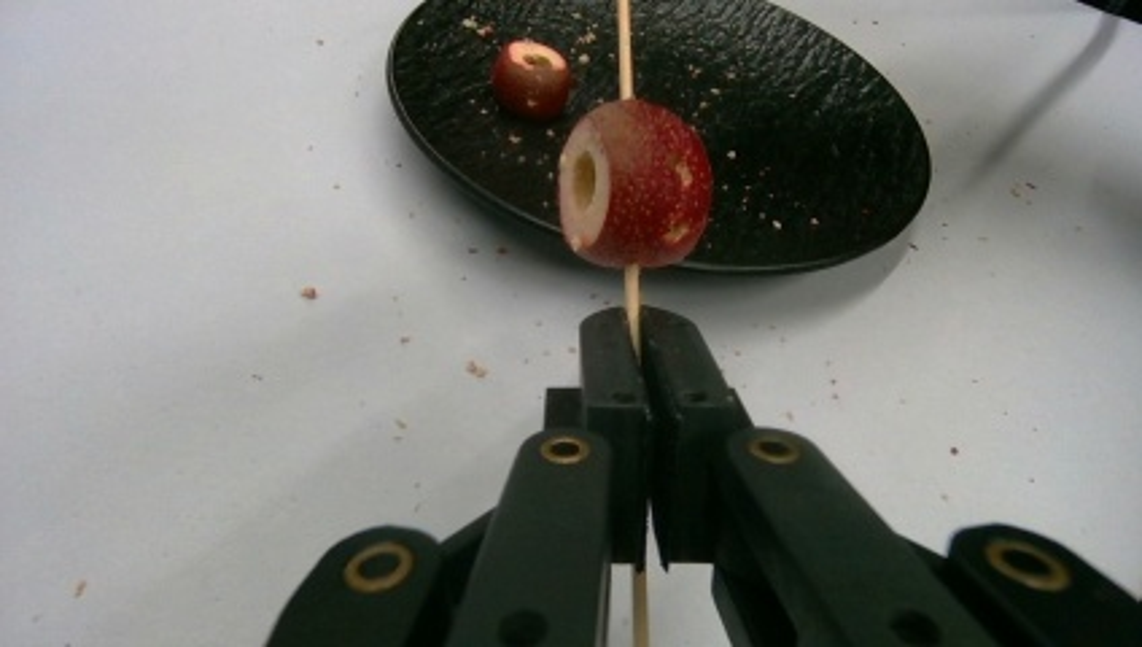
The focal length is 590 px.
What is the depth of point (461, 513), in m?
0.135
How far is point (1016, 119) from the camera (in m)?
0.298
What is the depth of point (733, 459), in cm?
6.5
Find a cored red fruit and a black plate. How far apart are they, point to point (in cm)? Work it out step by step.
Cored red fruit: pixel (636, 176), depth ≈ 8.2 cm
Black plate: pixel (803, 119), depth ≈ 24.4 cm
Offset across the image ≈ 11.0 cm
Depth offset = 24.4 - 8.2 = 16.2 cm
Distance = √(offset across the image² + depth offset²) = √(11.0² + 16.2²) = 19.6 cm
